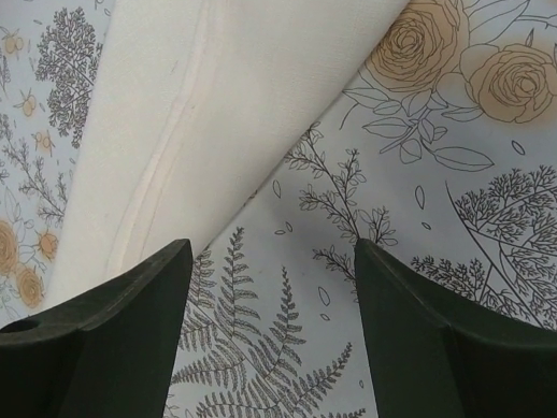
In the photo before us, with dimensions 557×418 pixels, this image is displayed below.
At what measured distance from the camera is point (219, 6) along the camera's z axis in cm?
19.7

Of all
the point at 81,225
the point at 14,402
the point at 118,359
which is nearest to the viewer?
the point at 14,402

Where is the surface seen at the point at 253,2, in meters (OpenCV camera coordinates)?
(-0.012, -0.094, 0.188)

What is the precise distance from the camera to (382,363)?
112 mm

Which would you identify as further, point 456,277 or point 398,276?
point 456,277

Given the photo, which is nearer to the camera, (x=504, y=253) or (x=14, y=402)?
(x=14, y=402)

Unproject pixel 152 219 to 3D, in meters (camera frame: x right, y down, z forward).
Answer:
(-0.069, 0.006, 0.229)

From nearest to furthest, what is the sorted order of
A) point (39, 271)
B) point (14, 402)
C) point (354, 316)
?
point (14, 402)
point (354, 316)
point (39, 271)

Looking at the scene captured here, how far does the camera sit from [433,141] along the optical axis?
0.16 meters

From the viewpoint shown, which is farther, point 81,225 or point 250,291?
point 81,225

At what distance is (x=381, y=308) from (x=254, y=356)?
11.1cm

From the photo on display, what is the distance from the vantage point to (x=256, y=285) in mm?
201

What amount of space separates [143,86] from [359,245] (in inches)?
5.91

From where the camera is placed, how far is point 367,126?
0.17 m

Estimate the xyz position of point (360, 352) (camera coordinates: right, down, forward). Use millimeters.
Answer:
(35, 60, 180)

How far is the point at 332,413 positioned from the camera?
188mm

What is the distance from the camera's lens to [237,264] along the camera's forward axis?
20.6 cm

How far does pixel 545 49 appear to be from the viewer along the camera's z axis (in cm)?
13.9

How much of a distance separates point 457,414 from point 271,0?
174 mm

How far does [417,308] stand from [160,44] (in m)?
0.19

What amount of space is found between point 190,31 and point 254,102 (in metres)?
0.05

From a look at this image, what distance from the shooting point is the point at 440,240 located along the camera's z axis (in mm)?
161

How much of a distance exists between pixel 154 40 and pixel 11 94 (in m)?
0.14
